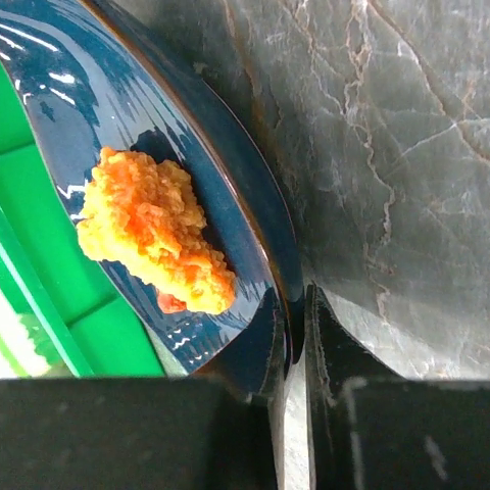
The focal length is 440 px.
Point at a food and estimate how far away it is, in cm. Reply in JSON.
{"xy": [142, 225], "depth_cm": 14.4}
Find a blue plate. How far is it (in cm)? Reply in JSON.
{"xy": [109, 91], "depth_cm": 14.8}
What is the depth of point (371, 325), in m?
0.149
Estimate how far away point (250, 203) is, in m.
0.111
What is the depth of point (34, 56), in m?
0.154
